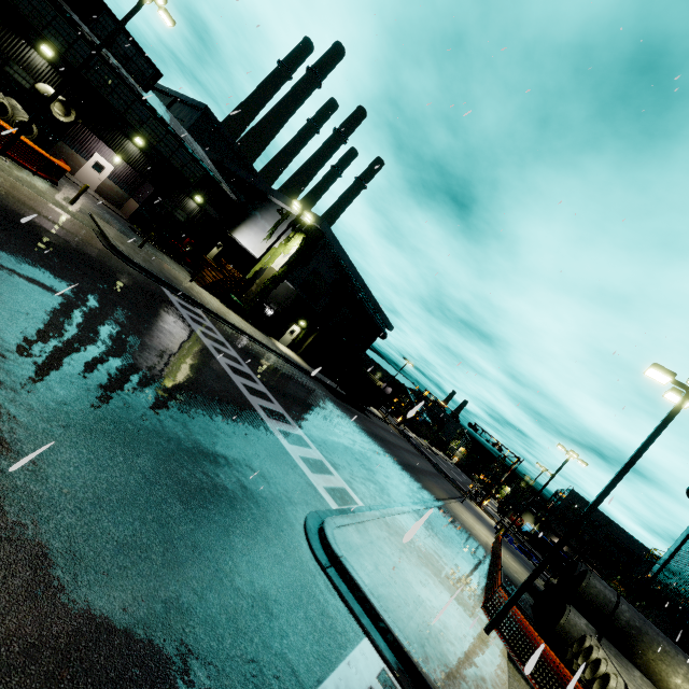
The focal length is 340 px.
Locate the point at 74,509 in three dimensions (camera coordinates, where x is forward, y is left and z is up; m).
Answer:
(4.34, 3.40, -2.08)

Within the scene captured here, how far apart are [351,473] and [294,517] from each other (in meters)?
7.34

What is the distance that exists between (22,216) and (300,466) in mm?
12495

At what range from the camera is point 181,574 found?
185 inches

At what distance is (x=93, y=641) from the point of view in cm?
336

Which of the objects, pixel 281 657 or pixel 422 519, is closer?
pixel 422 519

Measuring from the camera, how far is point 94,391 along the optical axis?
662 centimetres

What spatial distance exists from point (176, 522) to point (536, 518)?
310 ft

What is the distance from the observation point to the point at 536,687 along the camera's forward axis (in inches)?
385

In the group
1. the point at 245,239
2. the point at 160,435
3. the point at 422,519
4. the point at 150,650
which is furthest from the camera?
the point at 245,239

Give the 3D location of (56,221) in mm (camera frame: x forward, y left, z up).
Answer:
(13984, 11690, 5004)

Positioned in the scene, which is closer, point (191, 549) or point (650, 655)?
point (191, 549)

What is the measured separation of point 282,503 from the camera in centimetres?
842

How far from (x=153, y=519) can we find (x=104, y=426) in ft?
6.52

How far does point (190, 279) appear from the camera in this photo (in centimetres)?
2677

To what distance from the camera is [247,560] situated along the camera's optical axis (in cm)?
587

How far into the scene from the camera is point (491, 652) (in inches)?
374

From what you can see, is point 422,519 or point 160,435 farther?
point 160,435

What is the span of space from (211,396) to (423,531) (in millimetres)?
10881

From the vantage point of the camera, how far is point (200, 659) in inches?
156

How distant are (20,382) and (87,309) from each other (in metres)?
4.63

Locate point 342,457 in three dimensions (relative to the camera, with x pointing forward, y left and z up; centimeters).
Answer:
(1655, 8, -540)

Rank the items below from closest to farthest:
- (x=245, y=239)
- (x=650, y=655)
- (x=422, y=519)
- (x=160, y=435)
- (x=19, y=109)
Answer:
(x=422, y=519), (x=160, y=435), (x=650, y=655), (x=19, y=109), (x=245, y=239)
